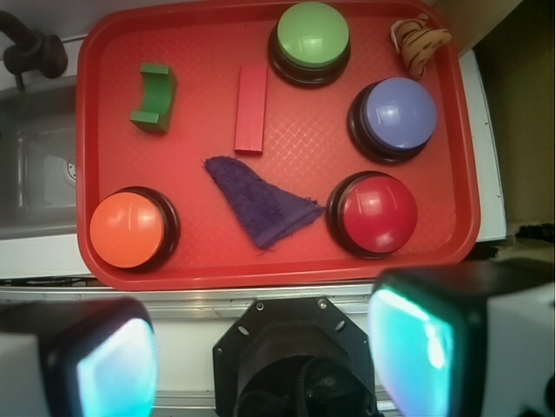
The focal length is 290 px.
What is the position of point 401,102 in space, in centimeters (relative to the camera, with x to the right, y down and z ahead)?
(13.4, -10.7, 27.2)

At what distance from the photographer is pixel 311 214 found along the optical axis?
0.291 metres

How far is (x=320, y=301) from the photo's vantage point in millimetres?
275

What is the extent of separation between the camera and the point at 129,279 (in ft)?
0.914

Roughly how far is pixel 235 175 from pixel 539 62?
13.52 inches

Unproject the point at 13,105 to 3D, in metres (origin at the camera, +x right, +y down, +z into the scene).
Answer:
(-0.296, -0.126, 0.308)

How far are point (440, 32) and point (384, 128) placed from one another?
0.392 feet

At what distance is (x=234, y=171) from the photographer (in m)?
0.291

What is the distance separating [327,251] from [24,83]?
0.397m

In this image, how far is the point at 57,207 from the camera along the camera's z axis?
30.0 centimetres

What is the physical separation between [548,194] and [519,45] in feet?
0.552

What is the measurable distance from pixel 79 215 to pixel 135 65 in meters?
0.173

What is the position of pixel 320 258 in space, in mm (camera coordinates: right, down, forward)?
(57, 46, 290)

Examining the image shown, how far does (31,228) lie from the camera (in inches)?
11.72

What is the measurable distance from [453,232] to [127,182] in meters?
0.348

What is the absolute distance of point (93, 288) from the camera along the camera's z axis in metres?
0.289

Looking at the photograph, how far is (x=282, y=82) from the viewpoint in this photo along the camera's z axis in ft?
0.996

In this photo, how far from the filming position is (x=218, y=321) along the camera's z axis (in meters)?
0.285
